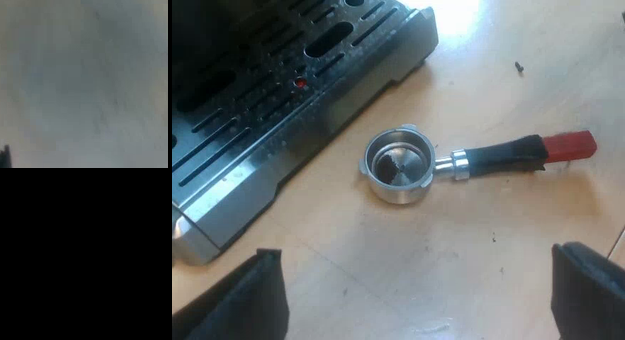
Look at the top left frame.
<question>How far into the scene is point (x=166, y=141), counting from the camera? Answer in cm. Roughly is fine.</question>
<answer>32 centimetres</answer>
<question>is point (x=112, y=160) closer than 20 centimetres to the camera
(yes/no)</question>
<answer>No</answer>
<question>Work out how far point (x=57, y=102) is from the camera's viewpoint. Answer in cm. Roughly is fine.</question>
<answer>34 centimetres</answer>
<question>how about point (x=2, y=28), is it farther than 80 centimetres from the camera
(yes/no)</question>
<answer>No</answer>
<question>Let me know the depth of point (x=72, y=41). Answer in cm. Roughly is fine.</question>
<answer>36 centimetres</answer>
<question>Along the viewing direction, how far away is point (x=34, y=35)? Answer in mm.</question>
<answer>362 millimetres</answer>
